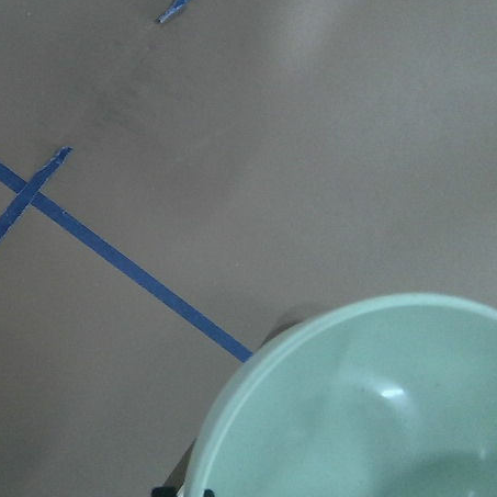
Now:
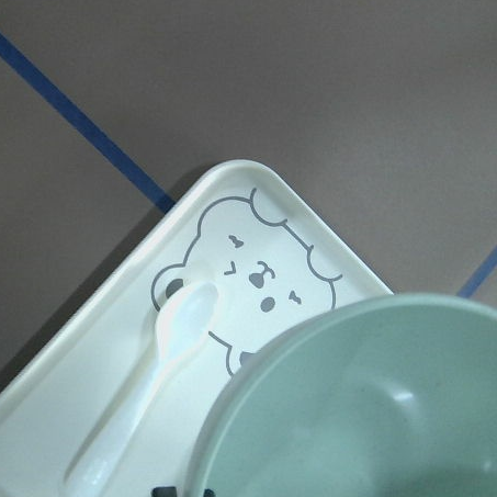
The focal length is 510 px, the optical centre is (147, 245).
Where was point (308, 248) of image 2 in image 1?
hidden
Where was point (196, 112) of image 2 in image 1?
[274, 281]
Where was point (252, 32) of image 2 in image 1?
[312, 207]
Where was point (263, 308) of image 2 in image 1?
hidden
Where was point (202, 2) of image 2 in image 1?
[268, 189]
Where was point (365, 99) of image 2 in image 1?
[413, 246]
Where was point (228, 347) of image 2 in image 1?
hidden
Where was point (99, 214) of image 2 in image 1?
[202, 381]
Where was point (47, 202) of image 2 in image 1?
[158, 377]
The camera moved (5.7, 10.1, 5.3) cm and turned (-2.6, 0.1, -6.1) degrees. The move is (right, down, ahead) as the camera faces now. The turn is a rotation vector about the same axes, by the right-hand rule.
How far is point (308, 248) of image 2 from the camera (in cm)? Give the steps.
Match in image 1: hidden, so can't triangulate
Estimated depth: about 33.3 cm
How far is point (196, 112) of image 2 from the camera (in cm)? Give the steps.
Match in image 1: (274, 281)
Lens distortion: small
With the camera's turn undone = (274, 281) rotated by (2.6, -0.1, 6.1) degrees = (269, 271)
Parallax in y = 271 - 112 = 159 px
Pixels from centre = 271 - 245 = 26 px
Depth = (focal length * move down - pixels from centre * move ahead) / parallax = (510 * 10.1 - 26 * 5.3) / 159 = (5151 - 137.8) / 159 = 5013.2 / 159 = 31.5 cm
